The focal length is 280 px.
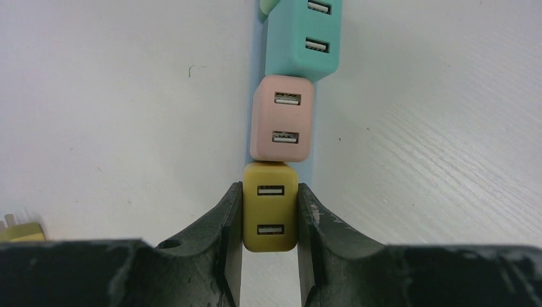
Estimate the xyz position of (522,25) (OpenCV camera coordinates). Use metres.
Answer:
(0.156, -0.081, 0.174)

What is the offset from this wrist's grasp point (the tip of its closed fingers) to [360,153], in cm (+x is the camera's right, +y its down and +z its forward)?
(6.1, -2.0, 4.4)

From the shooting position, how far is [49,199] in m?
0.26

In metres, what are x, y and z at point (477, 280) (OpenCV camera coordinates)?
(0.024, 0.015, 0.032)

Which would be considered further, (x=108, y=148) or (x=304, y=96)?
(x=108, y=148)

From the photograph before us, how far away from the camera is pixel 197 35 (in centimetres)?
23.1

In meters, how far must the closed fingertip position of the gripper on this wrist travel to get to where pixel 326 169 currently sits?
0.06

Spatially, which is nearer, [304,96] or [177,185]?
[304,96]

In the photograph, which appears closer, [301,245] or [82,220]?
[301,245]

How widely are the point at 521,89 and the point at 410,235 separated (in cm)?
11.5

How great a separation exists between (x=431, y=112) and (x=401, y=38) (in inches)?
2.20

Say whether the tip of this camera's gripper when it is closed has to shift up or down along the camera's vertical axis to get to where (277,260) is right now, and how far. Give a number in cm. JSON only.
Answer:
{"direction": "down", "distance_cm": 5.9}

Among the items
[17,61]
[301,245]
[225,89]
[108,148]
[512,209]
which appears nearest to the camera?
[301,245]

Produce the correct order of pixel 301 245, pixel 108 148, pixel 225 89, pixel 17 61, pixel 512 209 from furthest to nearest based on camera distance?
1. pixel 17 61
2. pixel 108 148
3. pixel 225 89
4. pixel 512 209
5. pixel 301 245

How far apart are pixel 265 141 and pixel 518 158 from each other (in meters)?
0.16

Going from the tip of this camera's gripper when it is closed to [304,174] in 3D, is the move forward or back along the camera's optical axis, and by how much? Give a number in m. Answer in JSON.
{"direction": "forward", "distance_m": 0.052}

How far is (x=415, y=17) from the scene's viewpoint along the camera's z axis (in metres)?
0.19

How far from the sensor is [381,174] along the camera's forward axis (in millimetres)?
189

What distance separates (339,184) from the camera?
195 mm

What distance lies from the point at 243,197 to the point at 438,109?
145 millimetres

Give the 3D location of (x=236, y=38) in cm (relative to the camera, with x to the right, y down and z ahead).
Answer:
(-3.2, -9.4, 22.2)

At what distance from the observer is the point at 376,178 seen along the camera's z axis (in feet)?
0.62

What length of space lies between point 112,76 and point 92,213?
125 millimetres

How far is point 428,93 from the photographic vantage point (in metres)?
0.18

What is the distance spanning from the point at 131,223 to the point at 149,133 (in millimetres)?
78

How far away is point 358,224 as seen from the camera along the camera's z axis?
190mm

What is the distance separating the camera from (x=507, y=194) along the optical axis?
0.557ft
